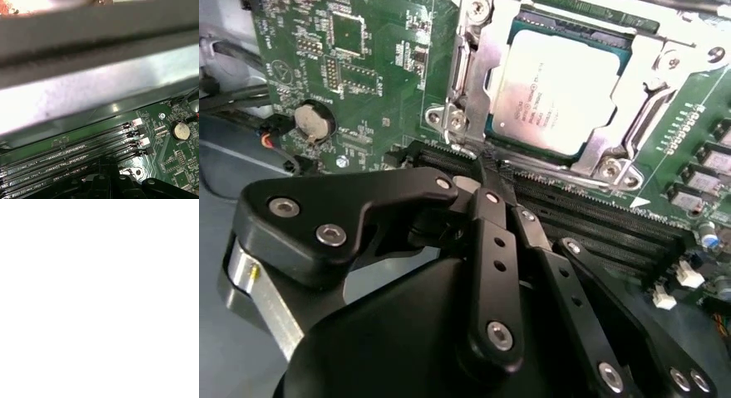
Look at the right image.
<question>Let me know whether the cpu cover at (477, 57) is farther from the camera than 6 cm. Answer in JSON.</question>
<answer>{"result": true}</answer>
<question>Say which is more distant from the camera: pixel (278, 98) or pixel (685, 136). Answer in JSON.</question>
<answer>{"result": "pixel (278, 98)"}</answer>
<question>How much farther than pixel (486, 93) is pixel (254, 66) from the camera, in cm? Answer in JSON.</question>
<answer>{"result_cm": 5.3}</answer>
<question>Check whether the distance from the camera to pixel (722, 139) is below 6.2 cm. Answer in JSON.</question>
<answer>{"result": false}</answer>
